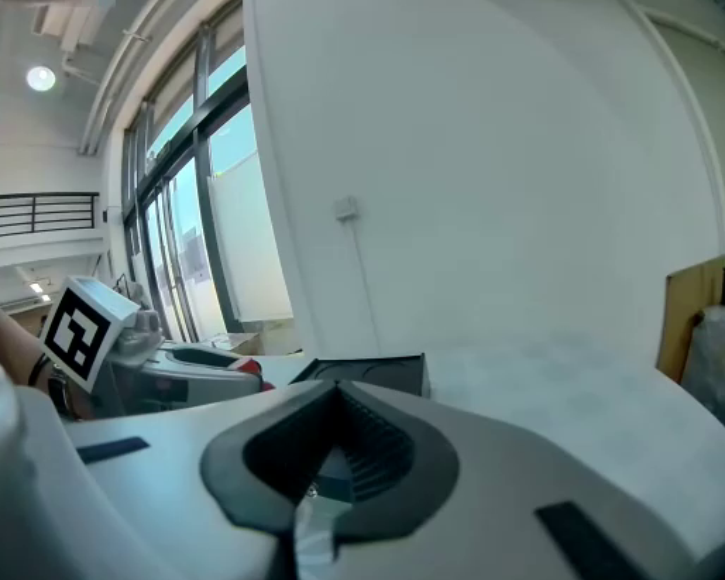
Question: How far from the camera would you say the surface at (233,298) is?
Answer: Approximately 155.0 centimeters.

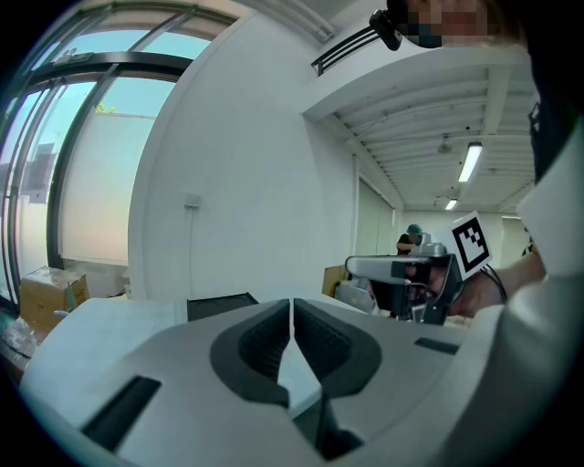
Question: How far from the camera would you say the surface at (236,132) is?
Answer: Approximately 81.9 centimeters.

